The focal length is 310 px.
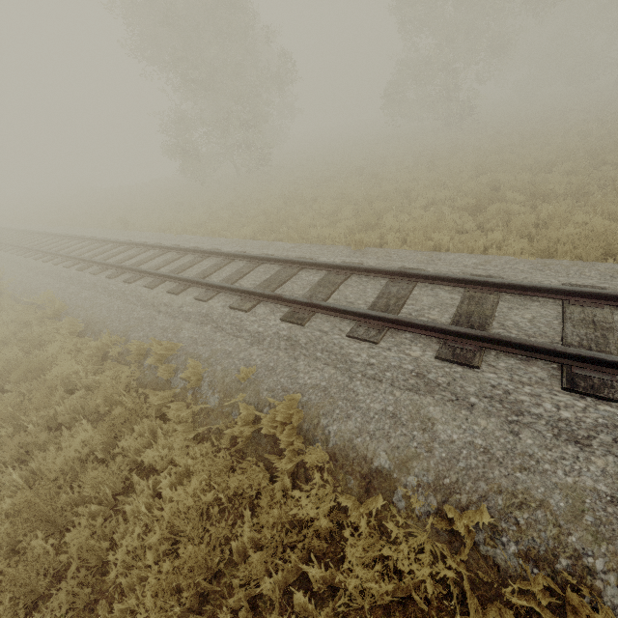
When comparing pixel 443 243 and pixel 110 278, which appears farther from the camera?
pixel 110 278

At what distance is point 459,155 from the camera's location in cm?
1661

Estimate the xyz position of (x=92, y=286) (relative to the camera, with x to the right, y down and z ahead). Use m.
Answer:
(-6.50, -0.68, 9.27)

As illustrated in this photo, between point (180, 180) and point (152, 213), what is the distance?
42.9 ft

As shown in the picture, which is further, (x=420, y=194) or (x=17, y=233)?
(x=17, y=233)

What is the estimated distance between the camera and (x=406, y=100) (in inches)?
1062

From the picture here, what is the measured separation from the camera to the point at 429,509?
314 cm

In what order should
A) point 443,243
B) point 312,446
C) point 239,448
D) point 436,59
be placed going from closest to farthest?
point 312,446 → point 239,448 → point 443,243 → point 436,59

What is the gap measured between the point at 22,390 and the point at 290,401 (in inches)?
214

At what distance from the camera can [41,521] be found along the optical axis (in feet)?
12.1

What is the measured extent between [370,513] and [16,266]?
16.6 meters

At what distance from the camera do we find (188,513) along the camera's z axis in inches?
142

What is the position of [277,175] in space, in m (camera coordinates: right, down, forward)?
(-2.25, -9.60, 22.19)

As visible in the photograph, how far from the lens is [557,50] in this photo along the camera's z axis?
30281 mm

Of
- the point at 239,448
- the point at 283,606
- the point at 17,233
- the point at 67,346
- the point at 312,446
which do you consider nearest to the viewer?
the point at 283,606

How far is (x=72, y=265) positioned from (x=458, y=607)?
532 inches

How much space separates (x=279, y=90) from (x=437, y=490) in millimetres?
25257

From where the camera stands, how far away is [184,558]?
9.62ft

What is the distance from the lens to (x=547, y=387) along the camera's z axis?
3.60 metres

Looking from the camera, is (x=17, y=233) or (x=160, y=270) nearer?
(x=160, y=270)

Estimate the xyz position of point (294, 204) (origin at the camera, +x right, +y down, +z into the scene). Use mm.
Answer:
(-646, -4837, 14266)

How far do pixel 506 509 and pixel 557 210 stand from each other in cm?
803
